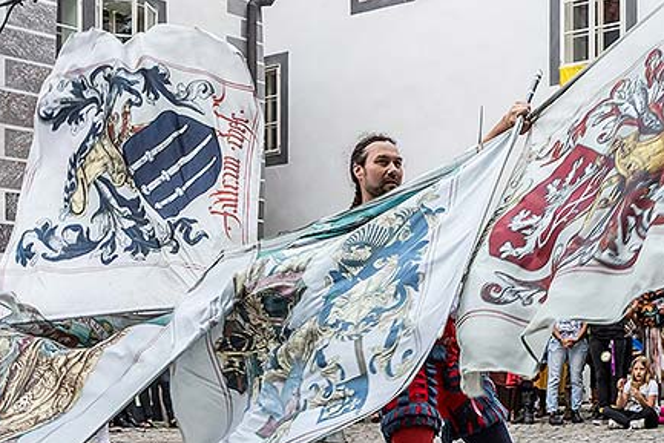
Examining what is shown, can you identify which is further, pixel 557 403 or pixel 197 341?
pixel 557 403

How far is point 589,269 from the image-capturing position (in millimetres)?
5592

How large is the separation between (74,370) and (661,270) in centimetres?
212

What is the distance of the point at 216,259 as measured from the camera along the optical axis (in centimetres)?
645

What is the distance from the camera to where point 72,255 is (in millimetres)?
6684

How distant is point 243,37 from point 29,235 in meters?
12.3

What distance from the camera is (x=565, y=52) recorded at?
21946 mm

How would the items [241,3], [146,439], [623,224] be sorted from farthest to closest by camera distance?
[241,3] → [146,439] → [623,224]

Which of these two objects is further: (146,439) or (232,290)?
(146,439)

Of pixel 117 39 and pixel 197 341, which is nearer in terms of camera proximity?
pixel 197 341

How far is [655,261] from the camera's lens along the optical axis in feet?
18.1

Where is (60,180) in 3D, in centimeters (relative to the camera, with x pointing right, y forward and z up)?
(-112, 685, 17)

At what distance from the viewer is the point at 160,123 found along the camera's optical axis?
6.89 meters

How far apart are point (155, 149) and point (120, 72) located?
0.36 metres

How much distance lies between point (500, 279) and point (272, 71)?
21.1 metres

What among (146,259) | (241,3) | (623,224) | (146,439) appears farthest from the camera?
(241,3)

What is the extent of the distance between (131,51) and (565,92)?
78.4 inches

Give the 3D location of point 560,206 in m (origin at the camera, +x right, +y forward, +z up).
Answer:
(0.80, 5.74, 0.05)

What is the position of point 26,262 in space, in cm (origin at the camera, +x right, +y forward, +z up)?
(-123, 672, -17)

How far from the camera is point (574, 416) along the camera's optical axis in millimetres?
16407

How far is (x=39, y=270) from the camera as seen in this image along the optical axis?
6.68 meters

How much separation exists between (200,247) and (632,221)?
194 cm

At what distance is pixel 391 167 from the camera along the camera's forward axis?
647cm
